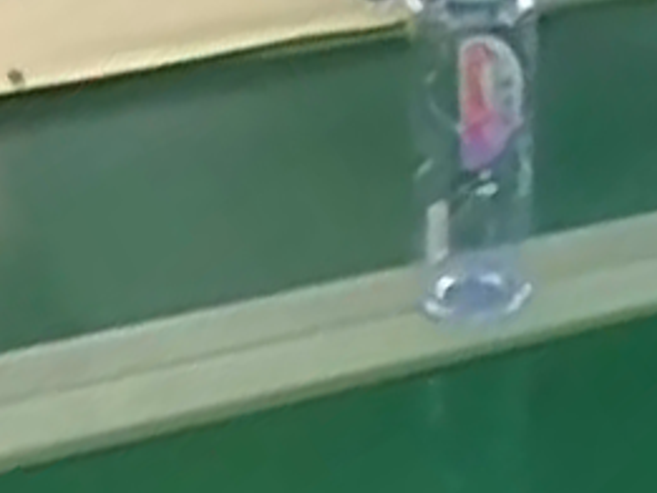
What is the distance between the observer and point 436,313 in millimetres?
830

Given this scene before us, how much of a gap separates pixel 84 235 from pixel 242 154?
0.366 feet

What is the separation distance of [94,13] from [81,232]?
0.643 ft

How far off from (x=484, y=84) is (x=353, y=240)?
33.1 cm

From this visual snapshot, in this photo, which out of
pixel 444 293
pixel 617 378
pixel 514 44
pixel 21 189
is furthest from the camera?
pixel 617 378

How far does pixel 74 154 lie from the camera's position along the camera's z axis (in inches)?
41.94

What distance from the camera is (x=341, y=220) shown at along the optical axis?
1.076m

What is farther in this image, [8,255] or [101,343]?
[8,255]

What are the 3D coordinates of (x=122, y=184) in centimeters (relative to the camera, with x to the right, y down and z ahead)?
(-12.7, -3.8, 107.4)

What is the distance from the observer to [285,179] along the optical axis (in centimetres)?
107.2

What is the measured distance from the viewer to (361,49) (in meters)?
1.037

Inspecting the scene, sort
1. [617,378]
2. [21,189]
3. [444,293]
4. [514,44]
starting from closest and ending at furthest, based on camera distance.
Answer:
[514,44] → [444,293] → [21,189] → [617,378]

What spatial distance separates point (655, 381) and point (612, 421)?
0.055 metres

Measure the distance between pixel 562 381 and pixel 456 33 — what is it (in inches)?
30.09

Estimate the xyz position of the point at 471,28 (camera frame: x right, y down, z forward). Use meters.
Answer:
(0.064, -0.097, 0.767)

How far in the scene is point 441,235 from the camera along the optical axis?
0.862 meters

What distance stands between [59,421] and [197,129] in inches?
13.17

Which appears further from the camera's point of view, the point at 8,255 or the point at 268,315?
the point at 8,255

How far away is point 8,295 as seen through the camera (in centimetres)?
108.4

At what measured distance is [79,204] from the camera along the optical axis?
107.5 centimetres

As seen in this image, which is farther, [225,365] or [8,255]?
[8,255]

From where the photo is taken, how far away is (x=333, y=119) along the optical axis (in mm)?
1054

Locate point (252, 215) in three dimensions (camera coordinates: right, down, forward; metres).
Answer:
(-0.047, -0.019, 1.082)
